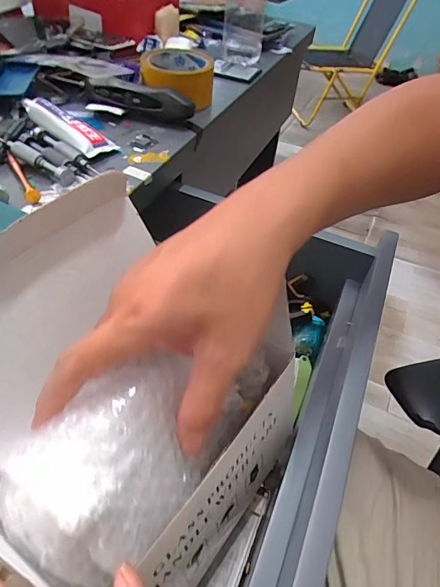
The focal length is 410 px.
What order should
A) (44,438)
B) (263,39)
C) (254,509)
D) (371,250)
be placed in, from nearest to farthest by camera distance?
(44,438), (254,509), (371,250), (263,39)

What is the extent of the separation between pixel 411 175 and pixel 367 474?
1.002ft

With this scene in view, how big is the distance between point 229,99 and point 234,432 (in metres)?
0.50

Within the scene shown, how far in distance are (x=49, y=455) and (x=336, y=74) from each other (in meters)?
2.46

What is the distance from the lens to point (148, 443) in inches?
8.86

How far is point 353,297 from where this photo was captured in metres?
0.48

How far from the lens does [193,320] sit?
0.685 ft

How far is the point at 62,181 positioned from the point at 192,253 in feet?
0.82

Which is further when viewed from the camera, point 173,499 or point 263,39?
point 263,39

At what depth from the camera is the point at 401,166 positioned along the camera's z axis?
290 millimetres

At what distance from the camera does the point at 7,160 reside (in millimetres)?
421

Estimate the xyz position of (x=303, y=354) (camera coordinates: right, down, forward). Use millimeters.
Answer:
(97, 71, 475)

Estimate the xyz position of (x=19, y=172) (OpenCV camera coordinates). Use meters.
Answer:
(-0.198, -0.119, 0.404)

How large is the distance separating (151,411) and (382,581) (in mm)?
315

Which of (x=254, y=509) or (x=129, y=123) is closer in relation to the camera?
(x=254, y=509)

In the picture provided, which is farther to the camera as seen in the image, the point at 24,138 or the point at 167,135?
the point at 167,135

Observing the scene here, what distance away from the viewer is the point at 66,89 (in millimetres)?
549

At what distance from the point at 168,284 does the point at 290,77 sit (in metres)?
0.78

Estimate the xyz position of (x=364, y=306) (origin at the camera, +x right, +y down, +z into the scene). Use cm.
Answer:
(15.2, 1.3, 43.0)

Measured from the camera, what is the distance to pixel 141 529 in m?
0.21

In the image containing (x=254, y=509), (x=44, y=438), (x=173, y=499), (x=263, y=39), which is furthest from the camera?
(x=263, y=39)

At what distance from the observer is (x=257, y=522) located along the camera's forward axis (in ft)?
1.12

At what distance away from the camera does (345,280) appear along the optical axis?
495mm
